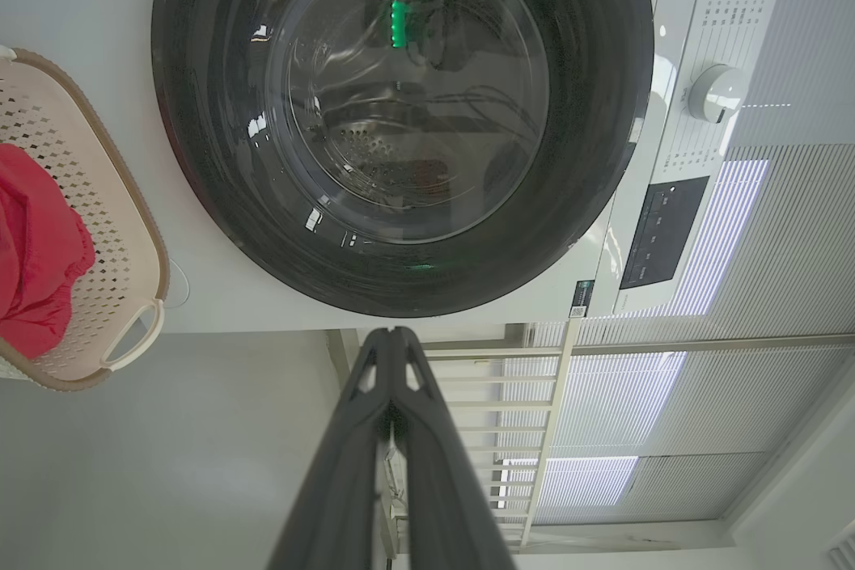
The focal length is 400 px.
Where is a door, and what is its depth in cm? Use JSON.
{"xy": [225, 190], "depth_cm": 45.1}
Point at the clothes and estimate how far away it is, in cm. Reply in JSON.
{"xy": [6, 214], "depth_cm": 33.9}
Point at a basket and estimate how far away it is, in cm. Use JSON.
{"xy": [128, 230], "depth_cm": 49.9}
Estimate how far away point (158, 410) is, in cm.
70.1
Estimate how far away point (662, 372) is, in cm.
185.8
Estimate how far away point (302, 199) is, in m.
0.50
